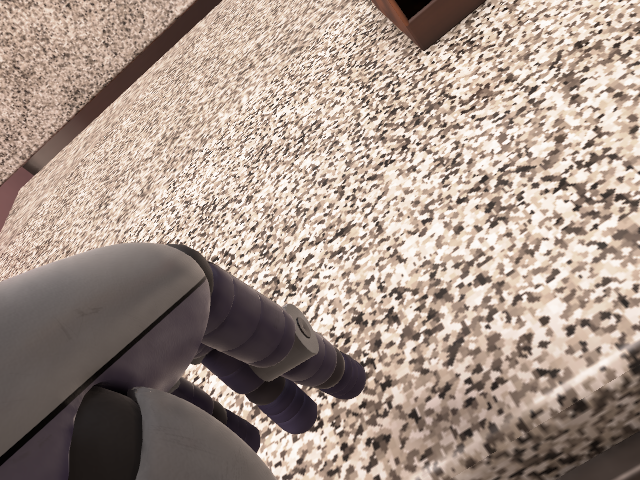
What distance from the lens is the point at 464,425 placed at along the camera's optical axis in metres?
0.25

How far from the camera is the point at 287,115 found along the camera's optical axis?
0.56m

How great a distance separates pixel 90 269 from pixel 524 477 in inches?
8.59

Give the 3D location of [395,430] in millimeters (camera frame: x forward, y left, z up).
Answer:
(269, -34, -86)

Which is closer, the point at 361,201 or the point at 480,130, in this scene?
the point at 480,130

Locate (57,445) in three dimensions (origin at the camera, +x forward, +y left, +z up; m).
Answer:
(0.069, 0.030, -0.024)

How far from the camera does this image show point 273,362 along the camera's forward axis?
16.9 cm

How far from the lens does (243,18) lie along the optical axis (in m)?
0.87

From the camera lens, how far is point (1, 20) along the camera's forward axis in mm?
1127

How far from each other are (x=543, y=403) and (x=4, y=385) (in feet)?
0.70

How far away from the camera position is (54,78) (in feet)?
3.95

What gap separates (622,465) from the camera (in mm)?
245

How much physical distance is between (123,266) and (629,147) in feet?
0.84

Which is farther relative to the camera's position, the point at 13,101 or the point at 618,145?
the point at 13,101

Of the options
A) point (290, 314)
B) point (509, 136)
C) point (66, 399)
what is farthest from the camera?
point (509, 136)

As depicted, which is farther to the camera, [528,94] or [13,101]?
[13,101]

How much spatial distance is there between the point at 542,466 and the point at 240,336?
16.5 cm

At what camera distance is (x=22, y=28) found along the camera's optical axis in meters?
1.14

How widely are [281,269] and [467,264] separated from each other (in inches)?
5.74

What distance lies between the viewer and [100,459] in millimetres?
74

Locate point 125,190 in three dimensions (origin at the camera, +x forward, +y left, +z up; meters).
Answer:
(0.733, 0.238, 0.061)

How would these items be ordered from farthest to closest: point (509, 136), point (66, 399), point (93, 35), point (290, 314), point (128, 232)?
point (93, 35)
point (128, 232)
point (509, 136)
point (290, 314)
point (66, 399)

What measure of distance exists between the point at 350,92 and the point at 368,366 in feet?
0.91
